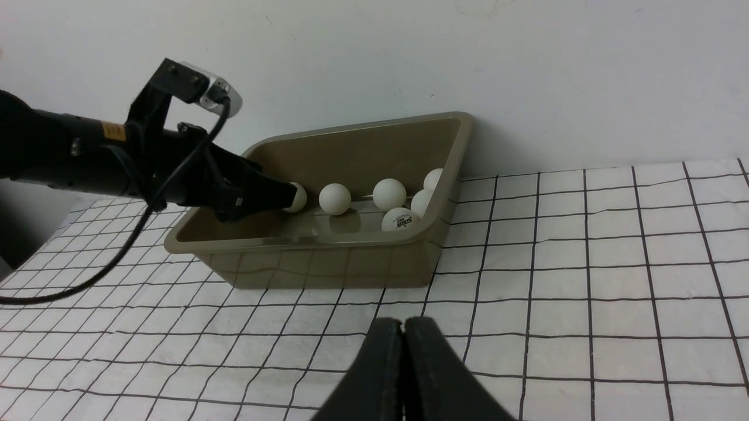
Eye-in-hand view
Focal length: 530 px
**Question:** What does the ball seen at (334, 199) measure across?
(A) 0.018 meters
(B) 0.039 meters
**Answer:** B

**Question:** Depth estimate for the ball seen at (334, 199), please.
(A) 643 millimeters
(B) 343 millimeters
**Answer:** A

